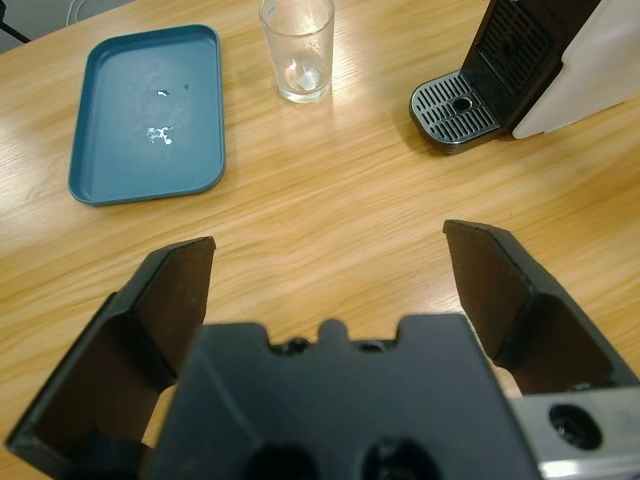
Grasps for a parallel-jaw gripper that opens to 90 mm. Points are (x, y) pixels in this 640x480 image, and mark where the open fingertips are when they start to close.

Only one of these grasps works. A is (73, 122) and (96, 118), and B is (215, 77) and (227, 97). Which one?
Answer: A

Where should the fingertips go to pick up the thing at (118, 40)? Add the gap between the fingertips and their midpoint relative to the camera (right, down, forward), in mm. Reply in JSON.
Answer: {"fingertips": [[64, 133], [103, 124]], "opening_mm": 48, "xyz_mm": [-285, -153, 343]}

